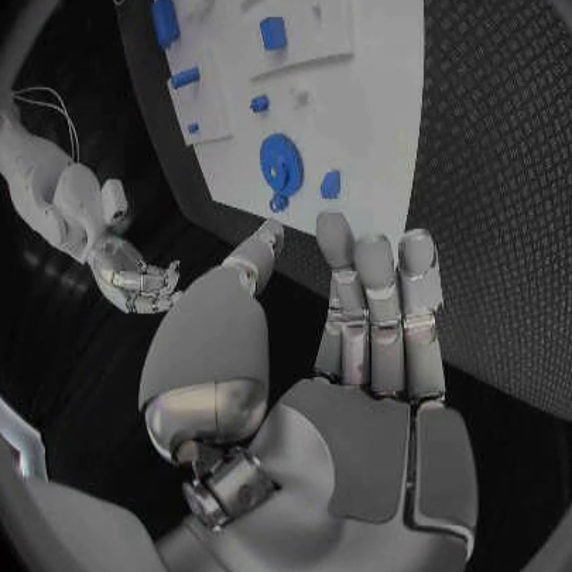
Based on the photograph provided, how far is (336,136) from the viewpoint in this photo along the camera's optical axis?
0.15 metres

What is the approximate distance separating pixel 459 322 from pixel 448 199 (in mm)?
127

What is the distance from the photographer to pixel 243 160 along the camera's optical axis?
0.25 meters

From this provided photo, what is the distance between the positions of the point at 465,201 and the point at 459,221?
0.053 feet

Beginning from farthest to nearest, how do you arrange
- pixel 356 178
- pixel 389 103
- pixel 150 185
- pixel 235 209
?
1. pixel 150 185
2. pixel 235 209
3. pixel 356 178
4. pixel 389 103

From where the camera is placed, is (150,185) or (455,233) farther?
(150,185)

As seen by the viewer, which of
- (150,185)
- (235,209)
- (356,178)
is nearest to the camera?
(356,178)

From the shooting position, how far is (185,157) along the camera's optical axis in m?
0.38

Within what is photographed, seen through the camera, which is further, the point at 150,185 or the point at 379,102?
the point at 150,185

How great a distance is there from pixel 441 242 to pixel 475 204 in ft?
0.15

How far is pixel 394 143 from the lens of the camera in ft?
0.39

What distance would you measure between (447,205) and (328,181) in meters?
0.11

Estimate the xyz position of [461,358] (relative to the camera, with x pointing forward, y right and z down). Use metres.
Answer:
(0.186, 0.236, 0.085)

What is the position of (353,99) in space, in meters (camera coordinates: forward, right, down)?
(0.118, 0.052, -0.120)

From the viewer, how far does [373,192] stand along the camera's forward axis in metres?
0.16

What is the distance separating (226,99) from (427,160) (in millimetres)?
239

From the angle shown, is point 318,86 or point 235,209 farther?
point 235,209

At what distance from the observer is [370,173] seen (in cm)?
14.9

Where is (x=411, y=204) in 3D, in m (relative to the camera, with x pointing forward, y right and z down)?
(0.141, 0.112, -0.059)

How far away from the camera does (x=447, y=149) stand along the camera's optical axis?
0.311 ft

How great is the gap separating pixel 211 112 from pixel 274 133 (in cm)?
11.5

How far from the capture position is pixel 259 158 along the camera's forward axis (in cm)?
23.1

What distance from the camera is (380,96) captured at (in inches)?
4.09
